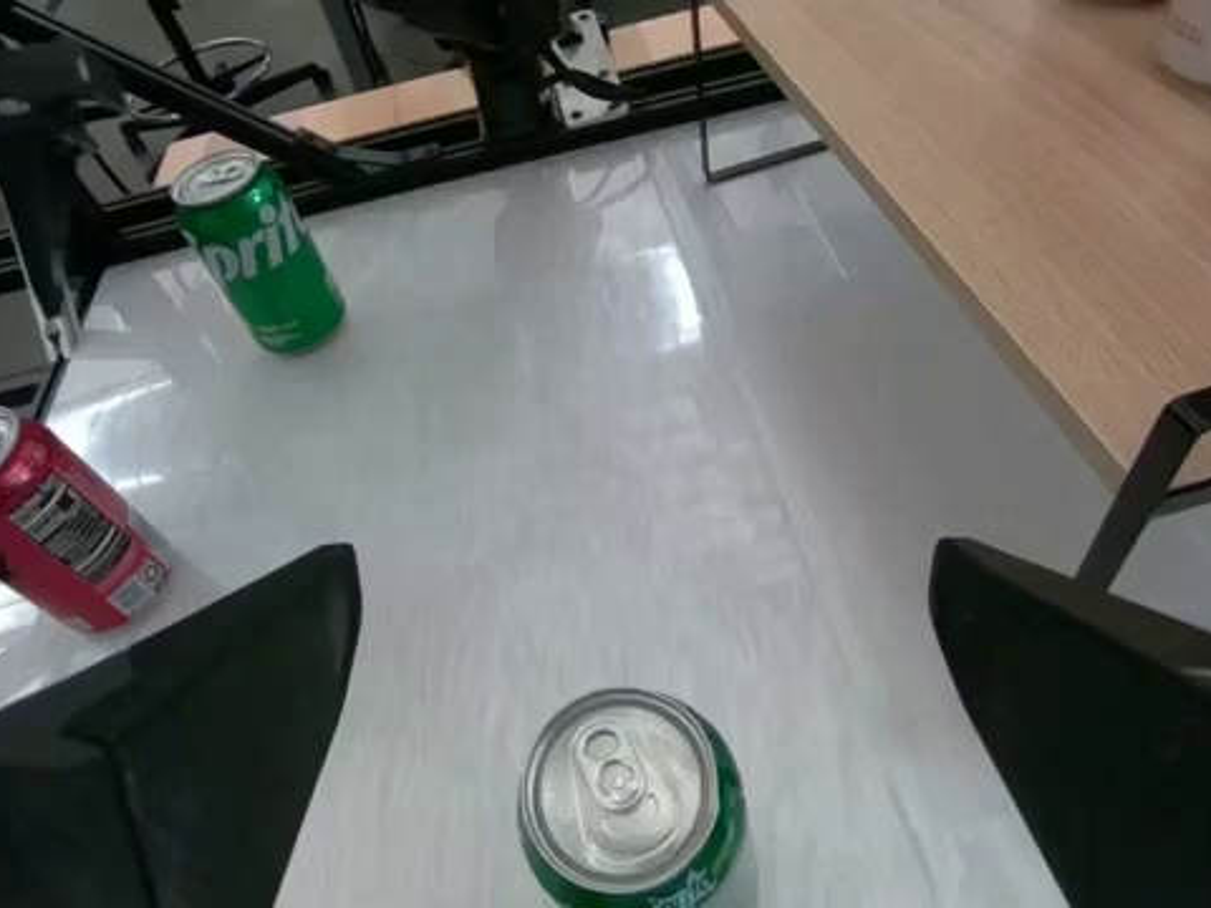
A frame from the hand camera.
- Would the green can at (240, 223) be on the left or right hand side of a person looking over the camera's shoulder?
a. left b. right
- a
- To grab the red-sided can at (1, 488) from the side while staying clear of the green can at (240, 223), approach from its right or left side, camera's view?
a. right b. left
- b
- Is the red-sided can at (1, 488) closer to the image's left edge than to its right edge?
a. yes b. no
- a
